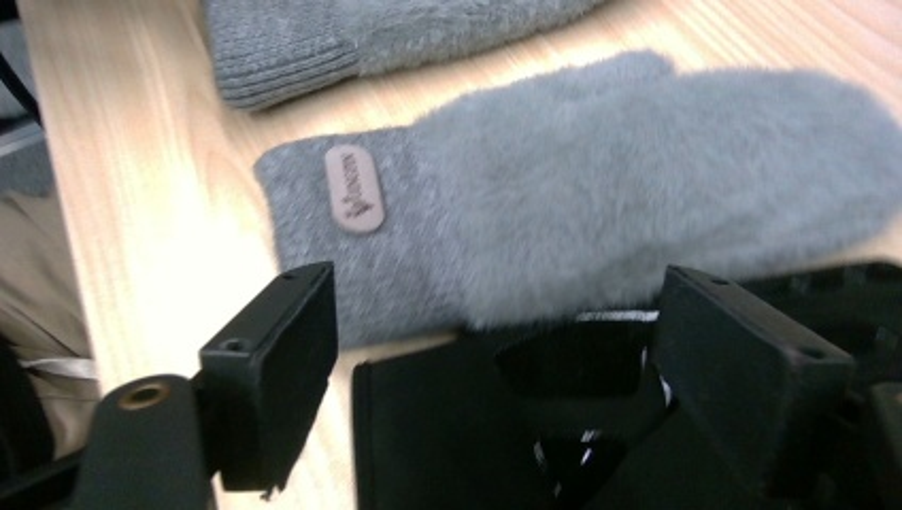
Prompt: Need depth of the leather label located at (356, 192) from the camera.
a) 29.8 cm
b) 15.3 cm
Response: b) 15.3 cm

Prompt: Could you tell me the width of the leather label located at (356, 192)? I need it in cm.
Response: 1.6 cm

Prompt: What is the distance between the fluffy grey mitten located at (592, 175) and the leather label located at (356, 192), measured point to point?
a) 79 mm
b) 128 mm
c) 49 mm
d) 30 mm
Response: a) 79 mm

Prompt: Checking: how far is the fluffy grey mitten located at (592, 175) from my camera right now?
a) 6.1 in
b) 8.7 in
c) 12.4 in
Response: a) 6.1 in

